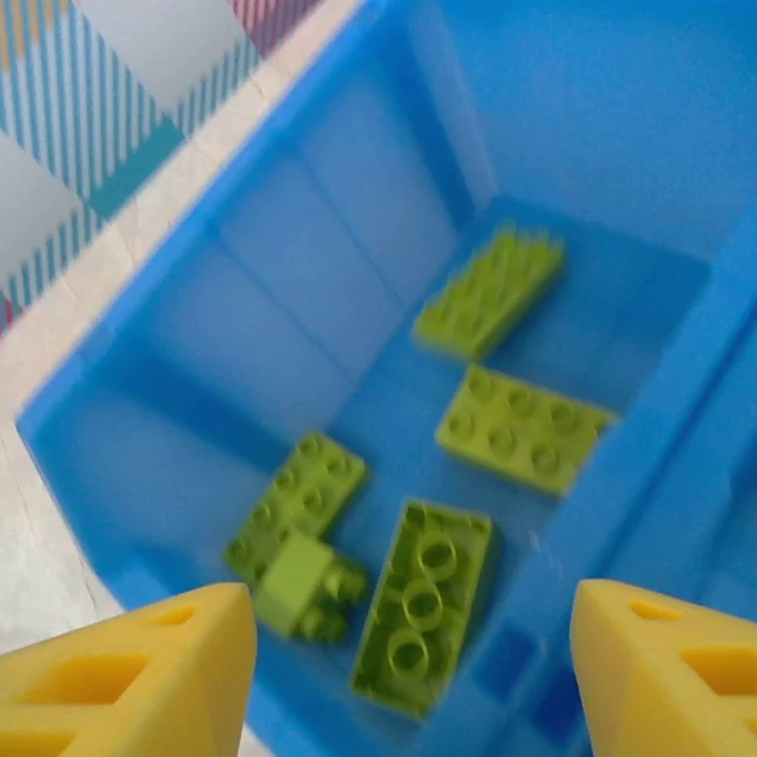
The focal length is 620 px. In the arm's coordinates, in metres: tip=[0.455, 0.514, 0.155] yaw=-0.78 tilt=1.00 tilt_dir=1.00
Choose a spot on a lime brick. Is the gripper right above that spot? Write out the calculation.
Lime brick: at (305, 598)
Where the gripper would land: (531, 673)
Error right in the image ≈ -0.067 m
Error up in the image ≈ 0.022 m
Image right, in the arm's axes = (cos(yaw), sin(yaw)) = (cos(-0.78), sin(-0.78)) = (0.711, -0.703)
Image up, in the arm's axes = (-sin(yaw), cos(yaw)) = (0.703, 0.711)
Move = error right × image right + error up × image up = -0.067 × (0.711, -0.703) + 0.022 × (0.703, 0.711) = (-0.032, 0.063) m
New position = tip + move = (0.455, 0.514) + (-0.032, 0.063) = (0.423, 0.577) m
Distance to move = √((-0.032)² + 0.063²) = 0.071 m
Lined up (within 0.02 m)? 0.071 ≥ 0.02, so no
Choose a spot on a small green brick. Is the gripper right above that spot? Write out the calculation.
Small green brick: at (483, 300)
Where the gripper would land: (531, 673)
Error right in the image ≈ -0.002 m
Error up in the image ≈ 0.133 m
Image right, in the arm's axes = (cos(yaw), sin(yaw)) = (cos(-0.78), sin(-0.78)) = (0.711, -0.703)
Image up, in the arm's axes = (-sin(yaw), cos(yaw)) = (0.703, 0.711)
Move = error right × image right + error up × image up = -0.002 × (0.711, -0.703) + 0.133 × (0.703, 0.711) = (0.092, 0.096) m
New position = tip + move = (0.455, 0.514) + (0.092, 0.096) = (0.547, 0.610) m
Distance to move = √(0.092² + 0.096²) = 0.133 m
Lined up (within 0.02 m)? 0.133 ≥ 0.02, so no
